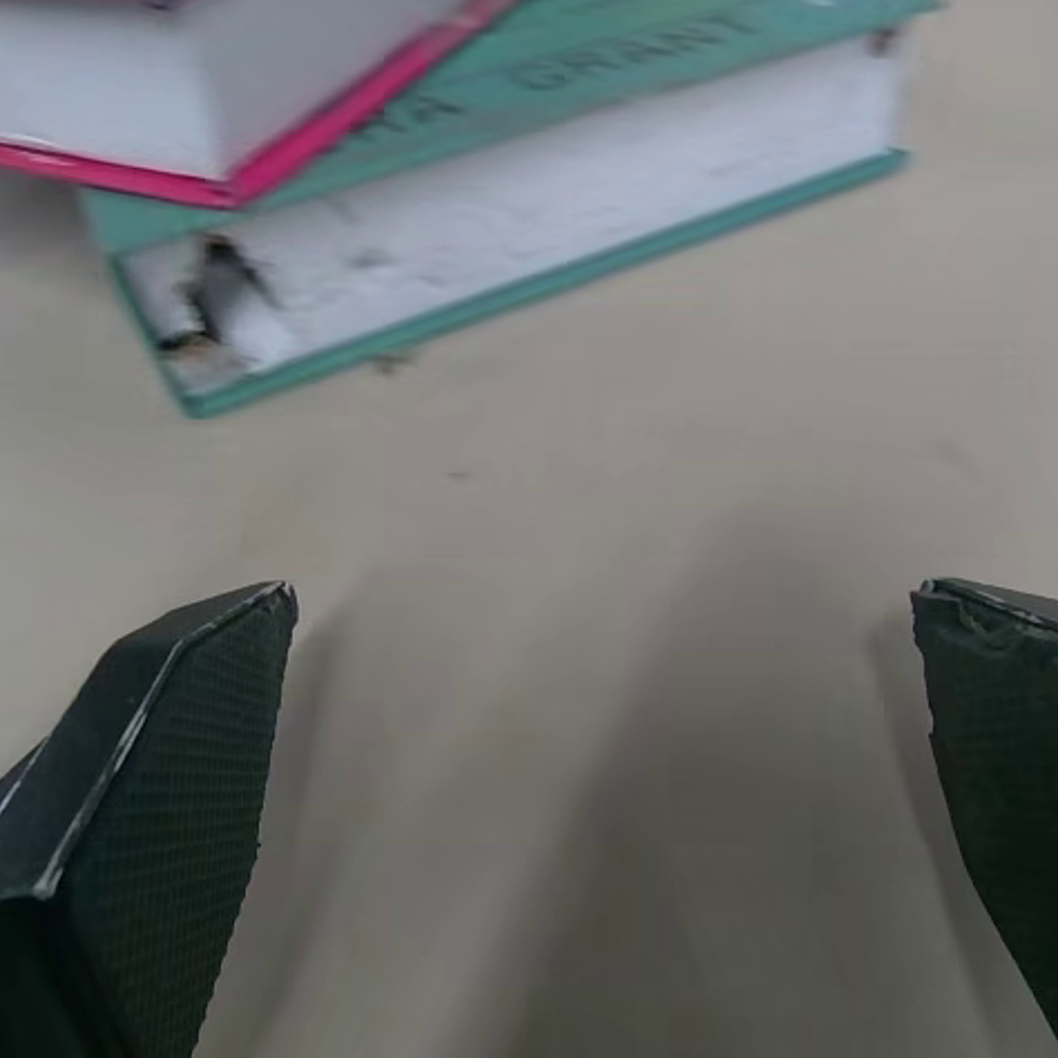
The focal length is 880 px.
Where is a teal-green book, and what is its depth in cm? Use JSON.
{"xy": [619, 126], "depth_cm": 16.1}
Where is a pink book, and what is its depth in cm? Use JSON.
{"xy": [161, 92], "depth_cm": 13.0}
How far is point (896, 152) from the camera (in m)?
0.187
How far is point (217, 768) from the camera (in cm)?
7.6
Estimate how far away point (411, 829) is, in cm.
9.6
